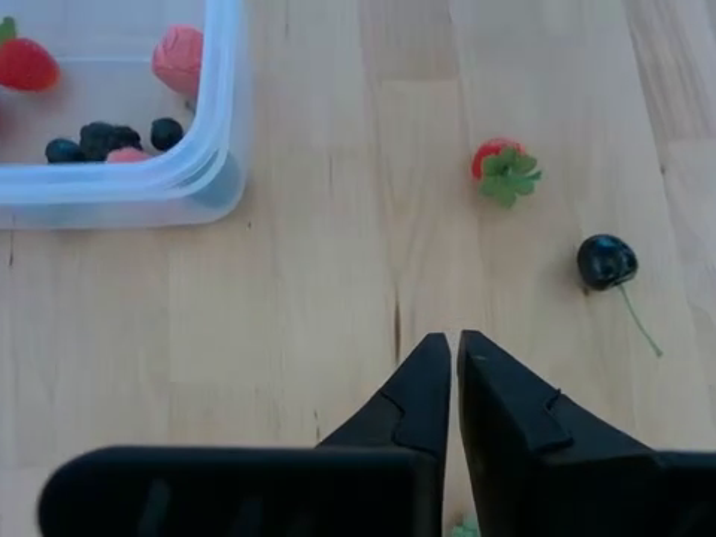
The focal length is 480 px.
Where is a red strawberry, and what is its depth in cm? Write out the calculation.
Position in the image: (23, 67)
Opposite edges: (6, 87), (41, 47)
Apparent size = sqrt((41 - 6)^2 + (87 - 47)^2) = 53 px
Physical size ≈ 2.4 cm
Distance = focal length * physical size / apparent size = 480 * 2.4 / 53 = 21.7 cm
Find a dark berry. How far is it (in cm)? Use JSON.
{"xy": [164, 127], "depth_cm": 21.4}
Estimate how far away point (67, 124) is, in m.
0.222
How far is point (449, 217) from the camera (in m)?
0.226
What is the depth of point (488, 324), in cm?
21.7
